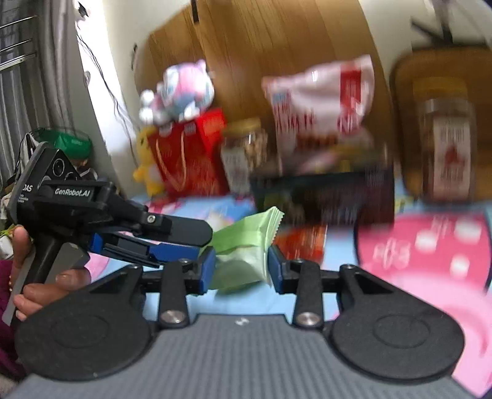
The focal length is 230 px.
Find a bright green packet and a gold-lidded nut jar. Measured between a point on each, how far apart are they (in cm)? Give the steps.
Bright green packet: at (241, 244), depth ≈ 14.5 cm
Gold-lidded nut jar: at (245, 144), depth ≈ 43.8 cm
Difference in the image plane ≈ 13.2 cm
Depth difference = 43.8 - 14.5 = 29.3 cm
Distance = sqrt(difference in the image plane^2 + depth difference^2) = sqrt(13.2^2 + 29.3^2) = 32.1 cm
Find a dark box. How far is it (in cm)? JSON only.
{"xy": [335, 186], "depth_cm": 25.9}
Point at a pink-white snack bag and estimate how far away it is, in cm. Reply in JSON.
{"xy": [322, 104], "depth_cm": 37.0}
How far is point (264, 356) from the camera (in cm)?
4.4
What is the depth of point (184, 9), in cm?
46.6
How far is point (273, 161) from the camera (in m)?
0.392
